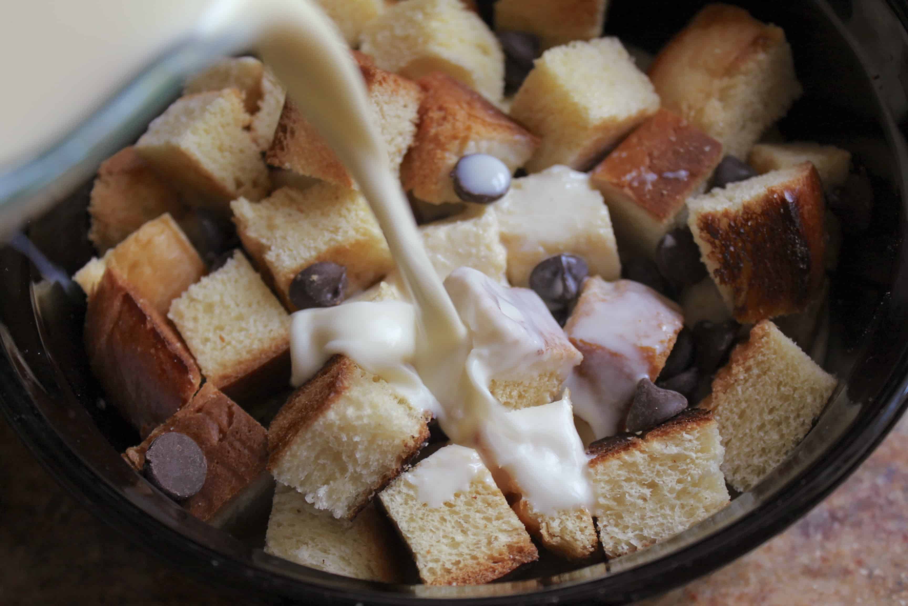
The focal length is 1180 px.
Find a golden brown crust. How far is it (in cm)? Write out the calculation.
Position in the image: (137, 355)
Endpoints: (101, 279), (166, 417)
Span in pixels = √((166 - 101)² + (417 - 279)²) = 153 px
Physical span ≈ 2.6 cm
Distance = focal length · physical span / span in pixels = 1180 · 2.6 / 153 = 20.1 cm
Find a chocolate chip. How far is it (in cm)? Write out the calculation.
Position in the image: (175, 465)
Endpoints: (158, 436), (192, 494)
Span in pixels = √((192 - 158)² + (494 - 436)²) = 67 px
Physical span ≈ 1.1 cm
Distance = focal length · physical span / span in pixels = 1180 · 1.1 / 67 = 19.4 cm
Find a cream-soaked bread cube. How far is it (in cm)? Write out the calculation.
Position in the image: (765, 403)
Endpoints: (738, 489), (785, 336)
Span in pixels = √((785 - 738)² + (489 - 336)²) = 160 px
Physical span ≈ 2.7 cm
Distance = focal length · physical span / span in pixels = 1180 · 2.7 / 160 = 19.9 cm
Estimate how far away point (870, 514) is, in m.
0.212
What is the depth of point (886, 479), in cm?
21.5
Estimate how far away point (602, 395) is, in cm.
20.6
